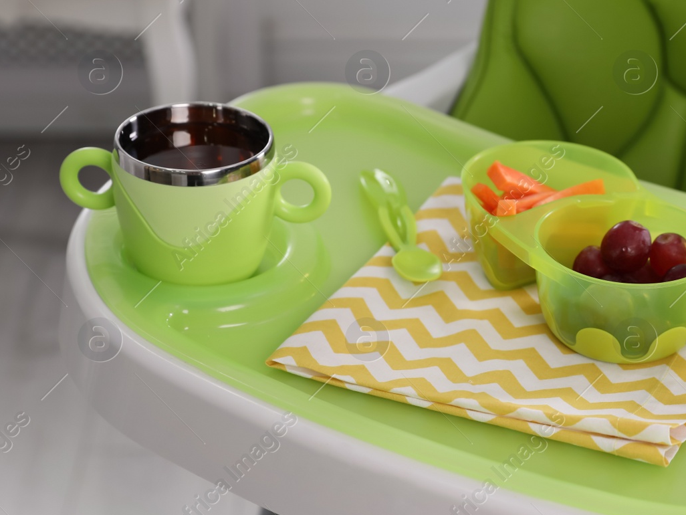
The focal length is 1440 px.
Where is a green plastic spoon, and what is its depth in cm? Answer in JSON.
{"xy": [399, 227], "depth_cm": 79.9}
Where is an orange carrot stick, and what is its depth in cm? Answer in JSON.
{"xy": [576, 191], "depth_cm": 77.6}
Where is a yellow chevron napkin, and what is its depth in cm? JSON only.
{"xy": [520, 348], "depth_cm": 70.8}
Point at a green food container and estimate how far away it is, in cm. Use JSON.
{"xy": [580, 227], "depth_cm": 74.7}
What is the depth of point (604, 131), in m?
1.065
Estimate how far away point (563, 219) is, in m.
0.742
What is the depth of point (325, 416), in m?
0.652
